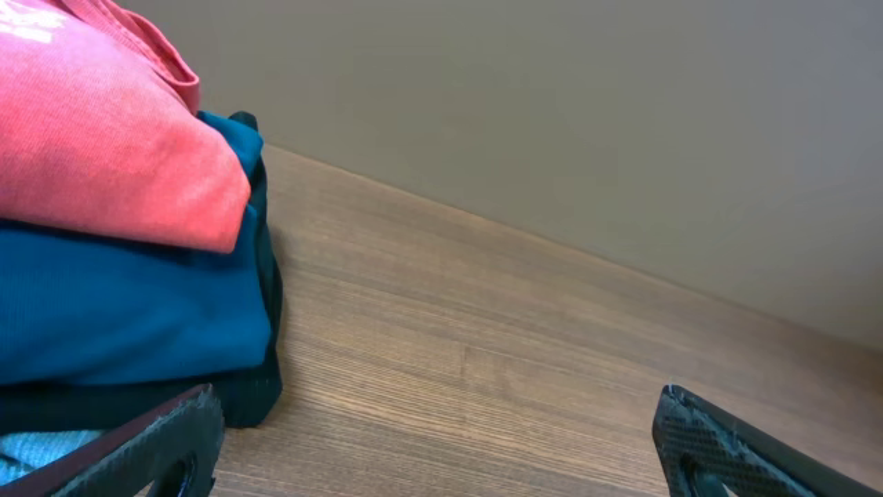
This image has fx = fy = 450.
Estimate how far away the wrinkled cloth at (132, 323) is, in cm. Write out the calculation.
Physical span ≈ 6.2 cm
Endpoints: (128, 242), (136, 381)
Span in the image = √((136 - 128)² + (381 - 242)²) = 139 px
Distance from the camera = focal length · physical span / span in the image = 450 · 6.2 / 139 = 20.1 cm
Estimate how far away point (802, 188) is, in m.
0.59
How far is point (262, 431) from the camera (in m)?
0.26
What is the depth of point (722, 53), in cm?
50.7
